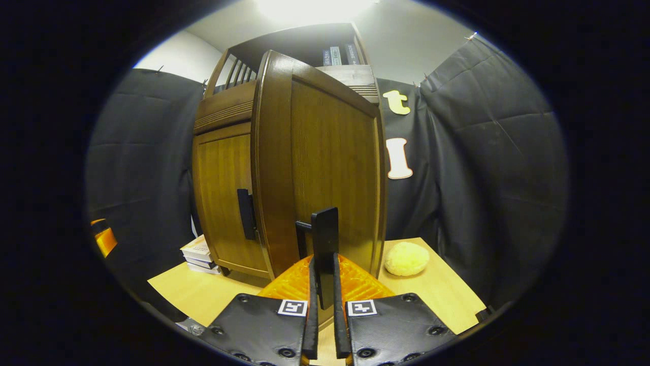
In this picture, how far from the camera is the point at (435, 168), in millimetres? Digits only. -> 942
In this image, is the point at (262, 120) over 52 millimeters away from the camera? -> yes
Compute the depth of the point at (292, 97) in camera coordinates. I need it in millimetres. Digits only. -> 147
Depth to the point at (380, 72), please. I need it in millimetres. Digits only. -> 1081
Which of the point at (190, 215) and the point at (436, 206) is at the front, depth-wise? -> point at (190, 215)
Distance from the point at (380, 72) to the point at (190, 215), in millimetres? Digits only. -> 1962
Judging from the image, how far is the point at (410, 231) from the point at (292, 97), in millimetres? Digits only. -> 1269
